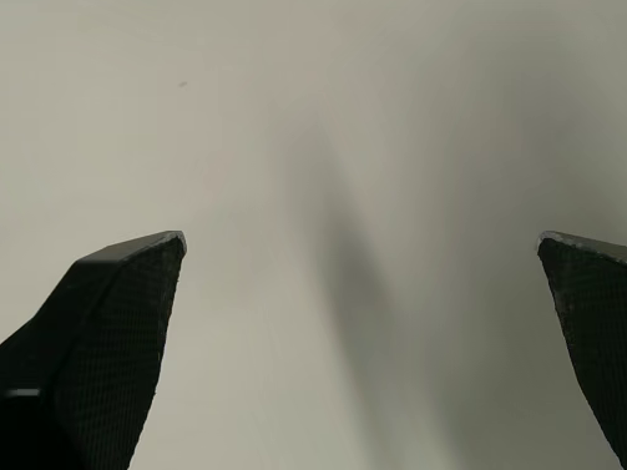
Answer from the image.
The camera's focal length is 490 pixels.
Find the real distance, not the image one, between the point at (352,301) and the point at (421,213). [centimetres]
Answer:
4.1
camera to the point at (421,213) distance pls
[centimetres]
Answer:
18.1
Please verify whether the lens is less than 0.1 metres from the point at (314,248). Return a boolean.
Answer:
false
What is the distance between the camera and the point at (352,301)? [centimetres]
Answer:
17.7
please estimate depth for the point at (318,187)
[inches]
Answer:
7.5
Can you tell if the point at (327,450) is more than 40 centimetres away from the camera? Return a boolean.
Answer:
false
